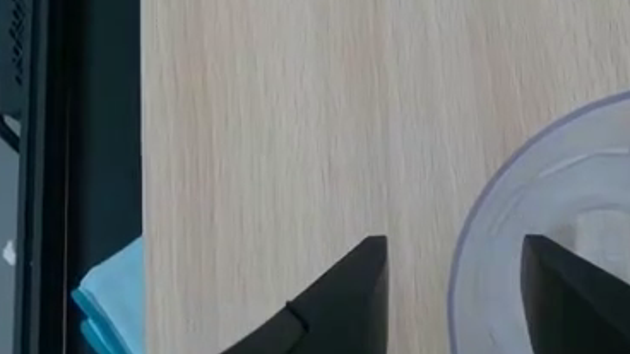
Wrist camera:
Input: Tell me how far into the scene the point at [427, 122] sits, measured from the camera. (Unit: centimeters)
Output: 17.4 cm
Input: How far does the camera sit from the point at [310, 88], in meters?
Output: 0.187 m
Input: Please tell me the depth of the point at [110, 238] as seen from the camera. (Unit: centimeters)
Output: 38.5 cm
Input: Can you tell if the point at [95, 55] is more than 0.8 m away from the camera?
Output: no
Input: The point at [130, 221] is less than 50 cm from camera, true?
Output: yes
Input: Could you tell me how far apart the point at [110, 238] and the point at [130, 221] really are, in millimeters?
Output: 18 mm
